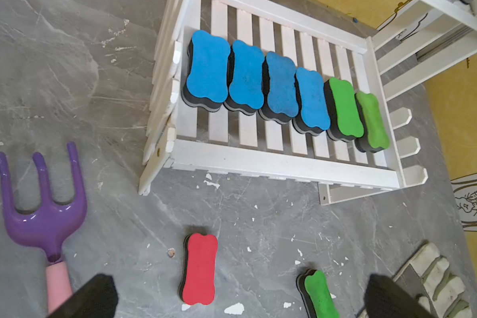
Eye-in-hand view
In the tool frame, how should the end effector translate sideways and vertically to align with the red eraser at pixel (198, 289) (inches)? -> 1.7 inches to the left, 7.6 inches down
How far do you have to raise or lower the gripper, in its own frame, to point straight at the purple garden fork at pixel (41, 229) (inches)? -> 4.4 inches down
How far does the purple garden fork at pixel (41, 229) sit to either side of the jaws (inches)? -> 7.8 inches to the left
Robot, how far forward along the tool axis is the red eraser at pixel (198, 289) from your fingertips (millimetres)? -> 136 millimetres
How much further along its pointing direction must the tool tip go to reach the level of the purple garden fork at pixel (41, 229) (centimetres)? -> 14.1 centimetres
